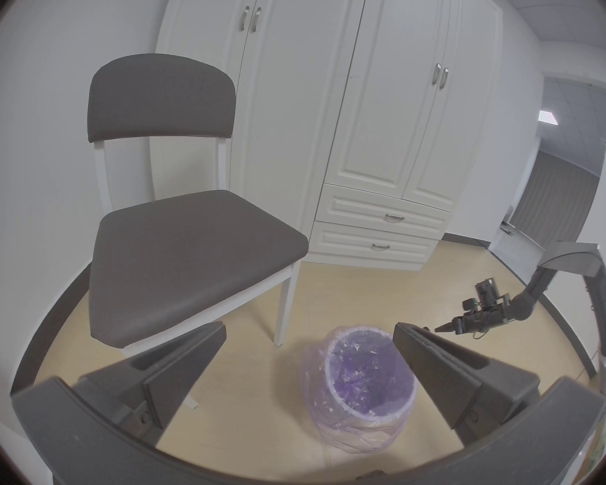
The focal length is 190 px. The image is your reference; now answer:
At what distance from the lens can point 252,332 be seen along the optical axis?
0.627 metres

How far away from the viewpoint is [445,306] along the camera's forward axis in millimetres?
878

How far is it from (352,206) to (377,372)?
2.180ft

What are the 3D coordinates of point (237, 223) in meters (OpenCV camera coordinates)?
(-0.139, -0.039, 0.380)

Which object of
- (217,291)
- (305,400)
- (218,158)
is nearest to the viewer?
(217,291)

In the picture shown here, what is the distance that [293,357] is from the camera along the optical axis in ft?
1.889

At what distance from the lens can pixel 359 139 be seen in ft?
2.212

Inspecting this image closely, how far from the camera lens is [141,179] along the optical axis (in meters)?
0.814

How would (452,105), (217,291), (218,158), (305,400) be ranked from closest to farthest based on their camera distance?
(217,291)
(305,400)
(218,158)
(452,105)

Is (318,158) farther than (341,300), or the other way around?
(341,300)

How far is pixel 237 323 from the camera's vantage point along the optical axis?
2.114 feet

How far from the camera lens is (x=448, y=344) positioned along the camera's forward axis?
0.055 meters

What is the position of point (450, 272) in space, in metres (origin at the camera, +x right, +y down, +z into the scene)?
(1.136, 0.240, 1.195)

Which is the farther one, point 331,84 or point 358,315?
point 358,315

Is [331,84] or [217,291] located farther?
[331,84]

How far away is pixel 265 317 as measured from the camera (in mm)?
690

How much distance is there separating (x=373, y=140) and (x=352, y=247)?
542mm

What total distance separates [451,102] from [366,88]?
432 mm

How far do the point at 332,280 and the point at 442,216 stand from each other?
0.721 m

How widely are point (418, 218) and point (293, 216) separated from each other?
0.663 metres

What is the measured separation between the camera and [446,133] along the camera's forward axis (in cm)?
64.5

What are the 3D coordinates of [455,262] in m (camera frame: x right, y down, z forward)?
(1.322, 0.184, 1.335)

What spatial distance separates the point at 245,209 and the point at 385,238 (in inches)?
30.57
